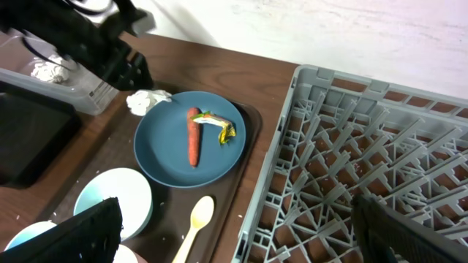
Find: distance between gripper tips and the dark-blue plate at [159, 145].
39.5 centimetres.
How big is the sideways gap from the hand to the carrot, and which way?
Left by 7.8 centimetres.
How far to go forward till I'm level with the carrot?
35.1 centimetres.
